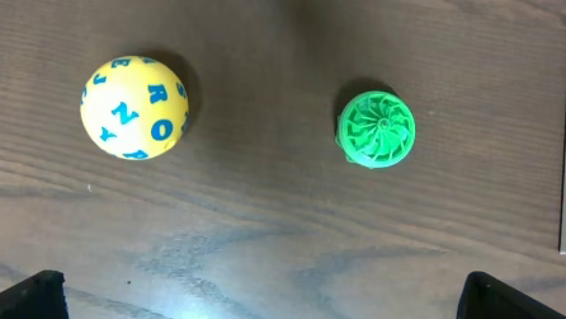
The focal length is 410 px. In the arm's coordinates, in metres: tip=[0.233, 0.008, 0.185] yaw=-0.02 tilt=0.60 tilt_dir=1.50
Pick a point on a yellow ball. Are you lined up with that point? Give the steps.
Yellow ball: at (133, 94)
Where the gripper would land, going straight down: (242, 236)
Error right in the image ≈ -0.065 m
Error up in the image ≈ 0.083 m
Image right, in the arm's axes = (cos(yaw), sin(yaw)) = (cos(-0.02), sin(-0.02)) = (1.000, -0.020)
Image up, in the arm's axes = (-sin(yaw), cos(yaw)) = (0.020, 1.000)
Move = error right × image right + error up × image up = -0.065 × (1.000, -0.020) + 0.083 × (0.020, 1.000) = (-0.063, 0.084) m
Target = tip + move = (0.233, 0.008) + (-0.063, 0.084) = (0.170, 0.092) m
Length of the move = √((-0.063)² + 0.084²) = 0.105 m
Lined up (within 0.02 m)? 0.105 ≥ 0.02, so no
